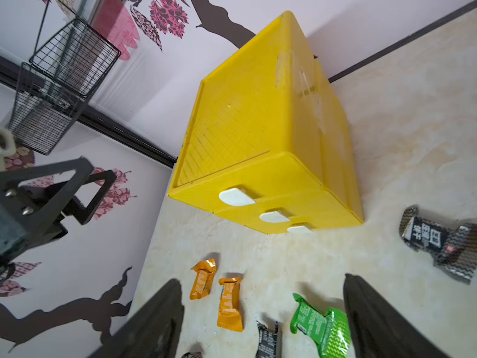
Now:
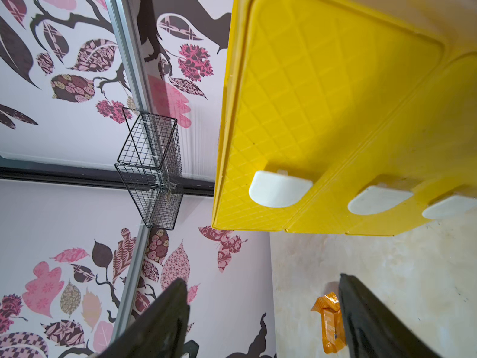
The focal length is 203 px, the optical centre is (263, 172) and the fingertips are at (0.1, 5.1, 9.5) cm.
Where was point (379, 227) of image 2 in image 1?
[264, 227]
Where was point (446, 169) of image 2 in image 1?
[304, 213]
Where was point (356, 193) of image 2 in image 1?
[267, 210]
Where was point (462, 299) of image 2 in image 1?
[284, 273]
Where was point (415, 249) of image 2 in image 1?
[274, 244]
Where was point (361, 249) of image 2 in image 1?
[244, 236]
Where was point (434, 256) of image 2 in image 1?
[282, 251]
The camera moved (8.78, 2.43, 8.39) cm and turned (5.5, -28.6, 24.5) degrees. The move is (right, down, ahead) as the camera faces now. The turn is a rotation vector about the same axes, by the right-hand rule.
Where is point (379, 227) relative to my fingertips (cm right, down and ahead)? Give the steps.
Same point in image 1: (264, 227)
Lens distortion: small, but non-square pixels can throw off triangulation
Depth ≈ 21.8 cm
Right of the camera ≈ 12.4 cm
Down from the camera ≈ 5.5 cm
Offset = (right, down, depth) - fingertips = (12.4, 5.5, 21.8) - (0.1, 5.1, 9.5) = (12.3, 0.4, 12.3) cm
Between the fingers? no
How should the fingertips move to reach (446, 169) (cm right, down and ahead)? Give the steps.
Same point in image 1: (304, 213)
Lens distortion: small, but non-square pixels can throw off triangulation
Depth ≈ 12.9 cm
Right of the camera = (x - centre x) · depth / focal length = (446 - 263) · 12.9 / 203 = 11.6 cm
Down from the camera = (y - centre y) · depth / focal length = (169 - 172) · 12.9 / 203 = -0.2 cm
Offset = (right, down, depth) - fingertips = (11.6, -0.2, 12.9) - (0.1, 5.1, 9.5) = (11.5, -5.3, 3.4) cm
Between the fingers? no
